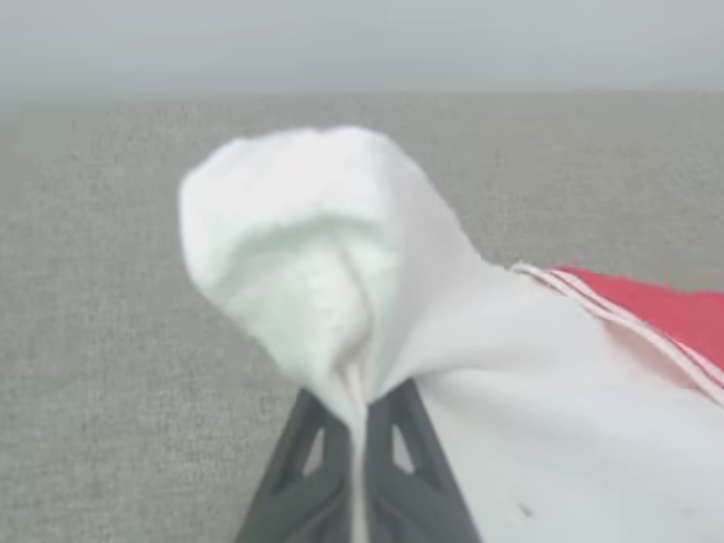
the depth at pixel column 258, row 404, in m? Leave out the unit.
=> 0.231
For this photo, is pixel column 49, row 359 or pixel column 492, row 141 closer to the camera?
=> pixel column 49, row 359
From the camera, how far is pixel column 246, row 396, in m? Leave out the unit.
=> 0.232
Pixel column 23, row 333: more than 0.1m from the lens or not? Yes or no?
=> yes
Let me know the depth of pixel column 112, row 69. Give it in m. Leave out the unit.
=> 0.504
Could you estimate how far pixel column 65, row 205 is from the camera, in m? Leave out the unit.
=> 0.293
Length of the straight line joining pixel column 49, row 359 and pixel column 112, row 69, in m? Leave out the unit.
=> 0.323
